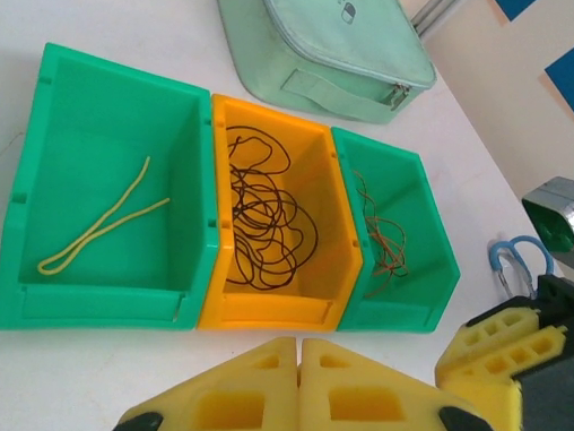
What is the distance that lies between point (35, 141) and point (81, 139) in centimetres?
10.1

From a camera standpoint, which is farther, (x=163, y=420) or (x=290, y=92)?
(x=290, y=92)

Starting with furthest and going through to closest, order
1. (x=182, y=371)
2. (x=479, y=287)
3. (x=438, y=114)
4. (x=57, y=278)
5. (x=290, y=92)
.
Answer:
(x=438, y=114) → (x=479, y=287) → (x=290, y=92) → (x=182, y=371) → (x=57, y=278)

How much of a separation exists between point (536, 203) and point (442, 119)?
0.54 metres

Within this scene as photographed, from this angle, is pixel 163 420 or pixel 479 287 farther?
pixel 479 287

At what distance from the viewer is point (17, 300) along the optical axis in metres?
0.25

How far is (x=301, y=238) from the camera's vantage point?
16.21 inches

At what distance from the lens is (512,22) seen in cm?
77.4

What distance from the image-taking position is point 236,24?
0.51 metres

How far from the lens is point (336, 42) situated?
0.48 metres

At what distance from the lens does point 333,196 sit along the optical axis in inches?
15.08

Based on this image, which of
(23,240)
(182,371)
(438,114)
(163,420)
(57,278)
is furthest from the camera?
(438,114)

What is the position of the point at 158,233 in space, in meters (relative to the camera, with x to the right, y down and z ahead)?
(-0.102, 0.014, 0.358)

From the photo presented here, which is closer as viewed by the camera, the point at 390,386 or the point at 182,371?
the point at 390,386

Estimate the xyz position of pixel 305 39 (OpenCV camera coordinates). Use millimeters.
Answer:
(19, -181, 449)

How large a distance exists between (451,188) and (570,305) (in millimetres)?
417

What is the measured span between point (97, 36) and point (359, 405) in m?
0.45

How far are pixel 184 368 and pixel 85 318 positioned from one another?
0.08 meters

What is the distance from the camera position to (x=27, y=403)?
0.875 ft

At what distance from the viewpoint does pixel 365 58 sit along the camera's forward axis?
0.50 meters

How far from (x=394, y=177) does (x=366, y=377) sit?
422 mm

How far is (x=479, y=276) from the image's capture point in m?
0.57

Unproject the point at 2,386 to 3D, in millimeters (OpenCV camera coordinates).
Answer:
(-166, 100, 264)
